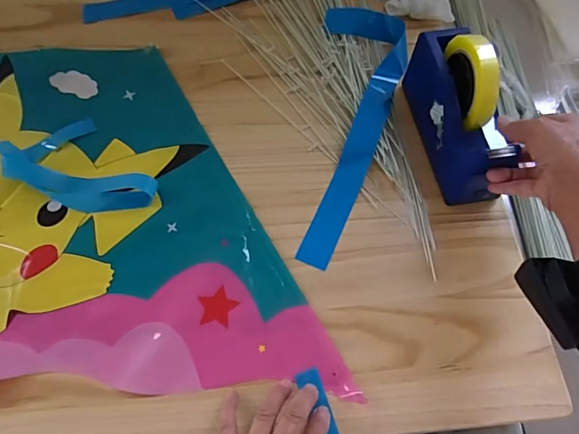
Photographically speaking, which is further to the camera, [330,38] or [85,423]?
[330,38]

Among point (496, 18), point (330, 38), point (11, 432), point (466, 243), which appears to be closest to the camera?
point (11, 432)

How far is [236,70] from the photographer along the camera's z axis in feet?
2.045

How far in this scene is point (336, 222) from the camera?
52.2cm

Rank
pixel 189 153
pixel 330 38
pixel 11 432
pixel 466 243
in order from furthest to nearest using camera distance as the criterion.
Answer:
1. pixel 330 38
2. pixel 189 153
3. pixel 466 243
4. pixel 11 432

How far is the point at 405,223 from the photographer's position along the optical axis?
0.515 metres

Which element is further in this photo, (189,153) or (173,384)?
(189,153)

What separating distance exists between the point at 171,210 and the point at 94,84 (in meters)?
0.242

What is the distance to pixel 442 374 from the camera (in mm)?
442

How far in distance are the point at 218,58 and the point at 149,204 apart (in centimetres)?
25.0

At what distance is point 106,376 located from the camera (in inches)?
17.99

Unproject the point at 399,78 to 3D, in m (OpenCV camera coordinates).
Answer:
(0.157, -0.198, 0.612)

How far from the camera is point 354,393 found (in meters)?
0.428

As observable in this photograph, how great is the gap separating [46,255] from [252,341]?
258 millimetres

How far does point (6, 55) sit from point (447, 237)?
659mm

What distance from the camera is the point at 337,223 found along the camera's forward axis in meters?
0.520

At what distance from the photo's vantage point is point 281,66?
62.6 cm

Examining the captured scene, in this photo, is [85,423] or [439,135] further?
[439,135]

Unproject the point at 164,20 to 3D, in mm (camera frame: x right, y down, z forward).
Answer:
(-192, -302, 669)

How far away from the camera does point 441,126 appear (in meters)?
0.511

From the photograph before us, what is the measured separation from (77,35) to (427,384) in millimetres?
675

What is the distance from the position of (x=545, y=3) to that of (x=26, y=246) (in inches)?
35.04

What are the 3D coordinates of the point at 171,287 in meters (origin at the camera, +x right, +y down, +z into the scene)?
(-0.131, 0.078, 0.492)
